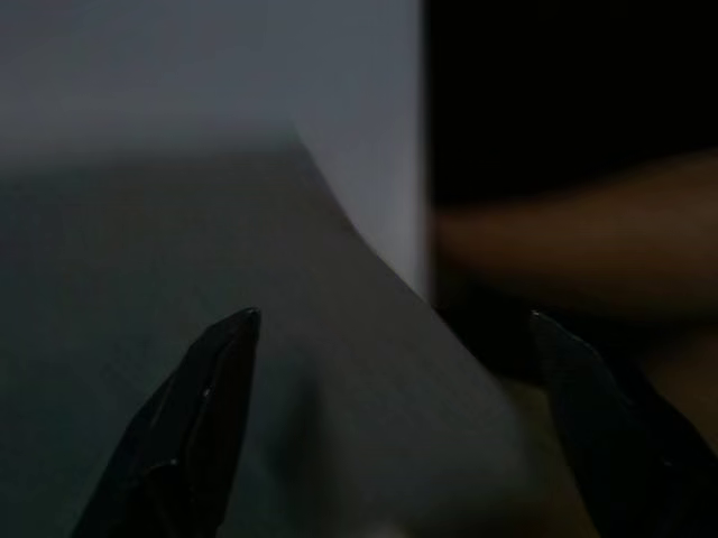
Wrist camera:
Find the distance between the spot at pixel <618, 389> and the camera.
0.076 m
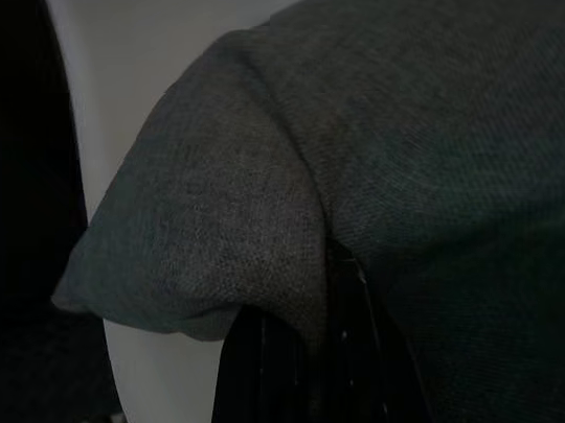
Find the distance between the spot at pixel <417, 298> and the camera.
0.098 m
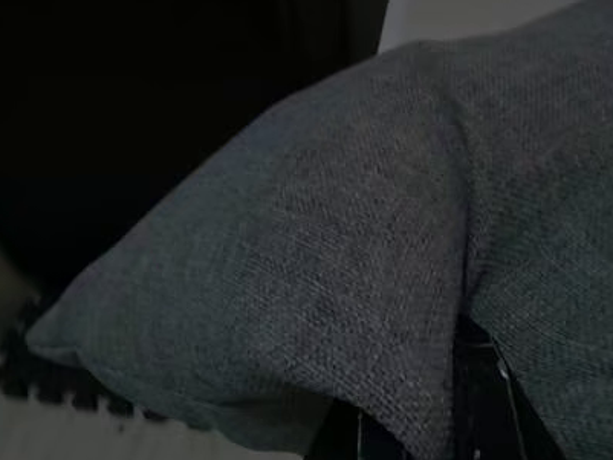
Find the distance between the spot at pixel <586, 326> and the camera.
0.094 m
